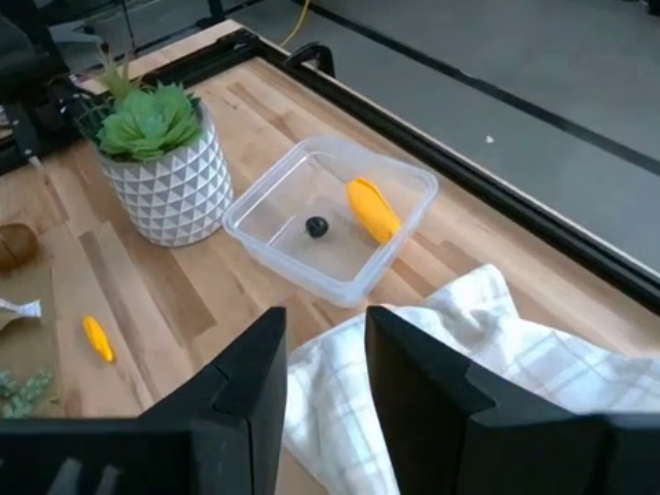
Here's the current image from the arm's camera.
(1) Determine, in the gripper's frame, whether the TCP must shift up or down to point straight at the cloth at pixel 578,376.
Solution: Move the gripper down.
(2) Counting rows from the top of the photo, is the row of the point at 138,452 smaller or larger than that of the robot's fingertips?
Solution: The row number is larger for the point at 138,452.
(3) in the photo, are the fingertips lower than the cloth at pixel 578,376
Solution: No.
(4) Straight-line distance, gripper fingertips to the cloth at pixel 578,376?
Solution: Around 0.320 m to the cloth at pixel 578,376.
